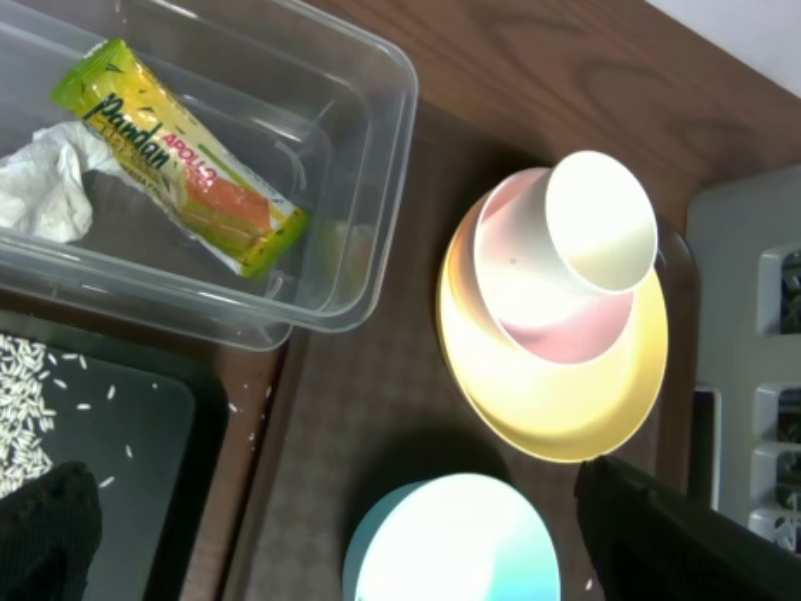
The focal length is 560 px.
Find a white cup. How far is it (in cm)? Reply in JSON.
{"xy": [566, 253], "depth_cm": 29.3}
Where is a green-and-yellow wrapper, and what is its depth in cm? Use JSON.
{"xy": [220, 201], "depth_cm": 29.9}
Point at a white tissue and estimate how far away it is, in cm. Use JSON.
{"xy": [28, 196], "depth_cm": 24.7}
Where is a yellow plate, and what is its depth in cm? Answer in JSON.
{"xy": [566, 411], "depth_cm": 37.4}
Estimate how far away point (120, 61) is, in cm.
26.3
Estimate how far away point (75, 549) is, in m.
0.088
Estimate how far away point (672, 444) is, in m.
0.399
